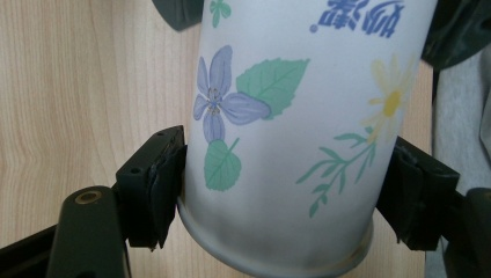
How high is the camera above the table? The camera is at 18.7 cm.
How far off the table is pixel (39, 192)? Its height is 0.0 cm.
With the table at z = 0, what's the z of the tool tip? The drop is 7.6 cm.
